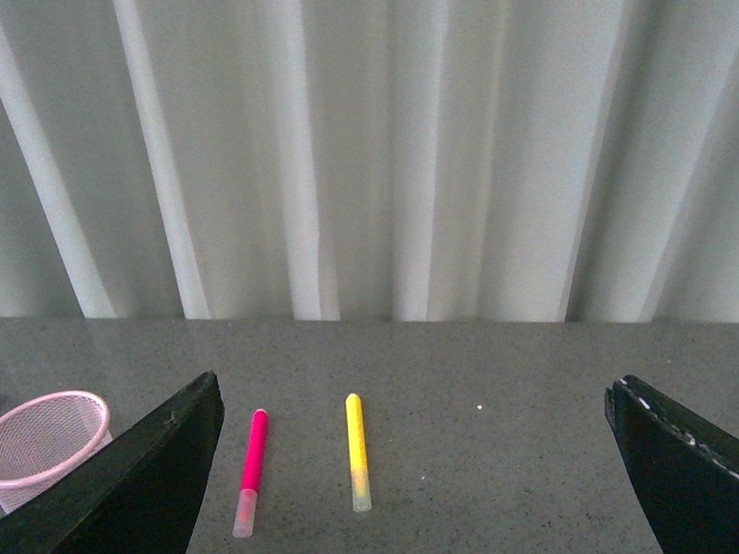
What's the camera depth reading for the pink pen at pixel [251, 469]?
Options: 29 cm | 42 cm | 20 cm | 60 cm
42 cm
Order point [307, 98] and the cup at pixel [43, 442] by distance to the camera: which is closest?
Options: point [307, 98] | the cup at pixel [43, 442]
the cup at pixel [43, 442]
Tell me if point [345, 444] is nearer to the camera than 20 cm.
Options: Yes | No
No
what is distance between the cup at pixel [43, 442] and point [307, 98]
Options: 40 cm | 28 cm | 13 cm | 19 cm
40 cm
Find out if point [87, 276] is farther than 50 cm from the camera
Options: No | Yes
Yes
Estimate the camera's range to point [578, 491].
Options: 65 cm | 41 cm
41 cm
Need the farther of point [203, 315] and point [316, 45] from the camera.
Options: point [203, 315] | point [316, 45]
point [203, 315]
